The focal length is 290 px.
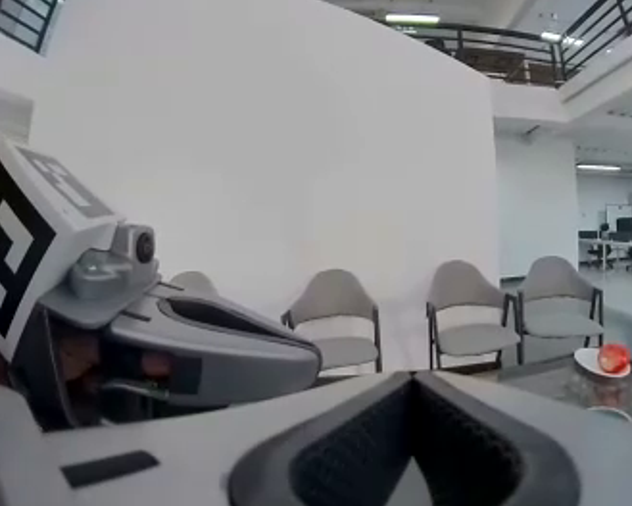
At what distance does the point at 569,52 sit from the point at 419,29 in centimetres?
220.6

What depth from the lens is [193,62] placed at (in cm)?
175.4

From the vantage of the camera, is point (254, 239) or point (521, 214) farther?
point (521, 214)

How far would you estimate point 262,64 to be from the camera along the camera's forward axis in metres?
1.683

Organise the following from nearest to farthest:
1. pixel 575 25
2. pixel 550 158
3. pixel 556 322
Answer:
pixel 556 322, pixel 575 25, pixel 550 158

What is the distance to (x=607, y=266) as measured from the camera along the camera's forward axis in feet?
12.642

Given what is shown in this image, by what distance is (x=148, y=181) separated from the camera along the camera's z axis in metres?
1.871

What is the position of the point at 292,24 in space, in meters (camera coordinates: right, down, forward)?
(-0.238, -1.456, 1.632)

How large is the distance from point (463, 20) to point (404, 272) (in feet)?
20.952

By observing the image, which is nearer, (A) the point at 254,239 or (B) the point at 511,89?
(A) the point at 254,239

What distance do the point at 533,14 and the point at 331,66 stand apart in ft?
19.301

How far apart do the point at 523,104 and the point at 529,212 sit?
6.207 ft

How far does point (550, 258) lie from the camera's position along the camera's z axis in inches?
57.11

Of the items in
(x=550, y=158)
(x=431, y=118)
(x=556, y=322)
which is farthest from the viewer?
(x=550, y=158)

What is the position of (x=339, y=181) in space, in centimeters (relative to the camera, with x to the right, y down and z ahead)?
(12.3, -41.3, 167.6)

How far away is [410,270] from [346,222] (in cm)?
47.2

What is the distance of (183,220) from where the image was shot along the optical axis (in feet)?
6.084

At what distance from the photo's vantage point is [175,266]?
1.892 meters

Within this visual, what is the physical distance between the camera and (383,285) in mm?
1688

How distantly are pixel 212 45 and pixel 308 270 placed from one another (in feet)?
5.258

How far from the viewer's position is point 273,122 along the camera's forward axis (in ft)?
5.587

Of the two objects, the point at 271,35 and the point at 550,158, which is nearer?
the point at 271,35

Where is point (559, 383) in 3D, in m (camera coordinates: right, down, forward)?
(0.547, 0.329, 0.495)
